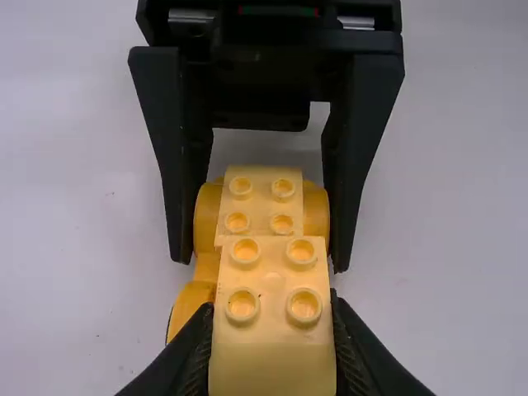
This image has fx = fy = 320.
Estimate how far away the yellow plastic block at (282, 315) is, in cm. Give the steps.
True size ≈ 3.1 cm
Endpoints: (214, 315), (331, 315)
Size in pixels = 331 − 214 = 117 px
Depth = focal length × true size / size in pixels = 320 × 3.1 / 117 = 8.5 cm
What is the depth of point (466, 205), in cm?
17.1
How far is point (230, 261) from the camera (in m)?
0.098
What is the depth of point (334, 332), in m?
0.082
